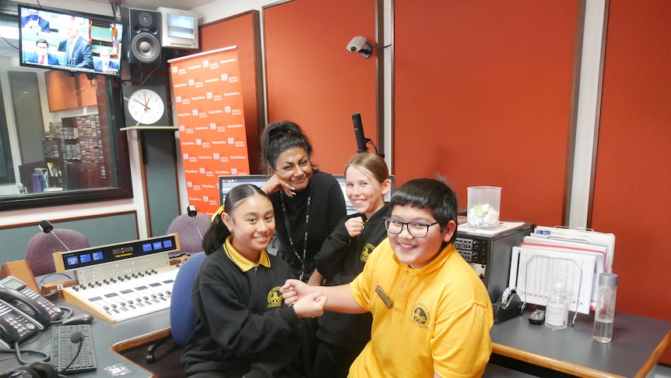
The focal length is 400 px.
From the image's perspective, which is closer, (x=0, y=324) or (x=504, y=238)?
(x=0, y=324)

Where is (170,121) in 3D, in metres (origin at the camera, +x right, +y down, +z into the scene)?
(-2.07, -0.85, 5.04)

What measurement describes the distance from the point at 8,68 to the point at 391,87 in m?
3.85

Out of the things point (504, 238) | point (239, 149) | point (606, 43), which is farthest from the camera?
point (239, 149)

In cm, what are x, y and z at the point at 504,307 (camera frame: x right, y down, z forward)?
(74, 52, 176)

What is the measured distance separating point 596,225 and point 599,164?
1.20 ft

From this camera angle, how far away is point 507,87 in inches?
103

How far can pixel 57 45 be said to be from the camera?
13.0ft

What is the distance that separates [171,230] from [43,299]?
1701 mm

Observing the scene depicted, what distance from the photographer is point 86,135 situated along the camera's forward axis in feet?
15.1

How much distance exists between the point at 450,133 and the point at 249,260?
6.06 ft

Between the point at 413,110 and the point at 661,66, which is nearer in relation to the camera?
the point at 661,66

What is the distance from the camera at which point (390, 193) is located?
2818 mm

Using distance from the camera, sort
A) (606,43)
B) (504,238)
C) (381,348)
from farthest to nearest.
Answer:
(606,43) > (504,238) > (381,348)

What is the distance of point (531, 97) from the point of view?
2543mm

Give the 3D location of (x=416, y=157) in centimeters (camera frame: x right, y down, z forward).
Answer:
(62, -24, 310)

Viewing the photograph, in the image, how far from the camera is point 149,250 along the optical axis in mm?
2289

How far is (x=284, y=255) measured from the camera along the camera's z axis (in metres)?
2.31

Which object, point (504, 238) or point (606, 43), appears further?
point (606, 43)

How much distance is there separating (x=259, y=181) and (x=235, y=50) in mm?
1561

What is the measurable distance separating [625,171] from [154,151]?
15.5ft

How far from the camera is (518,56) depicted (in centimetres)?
256

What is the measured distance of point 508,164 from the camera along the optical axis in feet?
8.74
